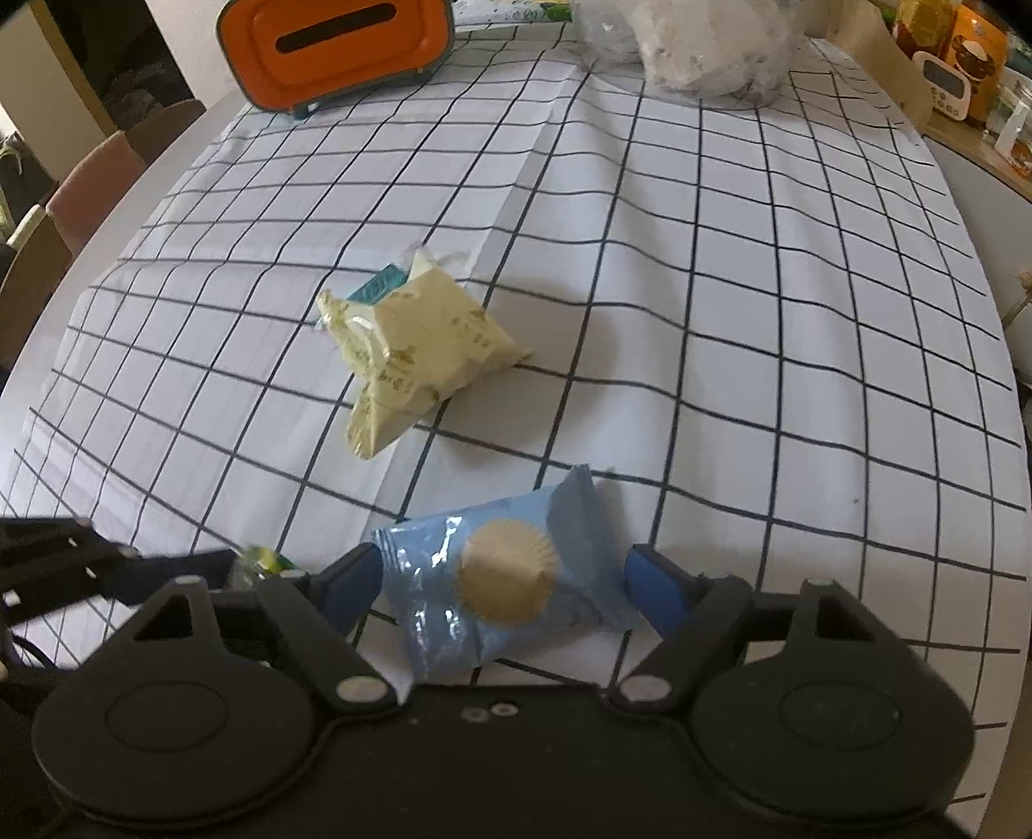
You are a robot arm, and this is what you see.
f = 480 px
In a coordinate system for this image where y increases upward, would the pale yellow pouch get a lower y value than the light blue cake packet at 446,549? Return JSON. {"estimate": "no"}
Sorting by position in the frame with the lowest in the image listed first, which of the light blue cake packet at 446,549 or the pale yellow pouch comes first? Return JSON. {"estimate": "the light blue cake packet"}
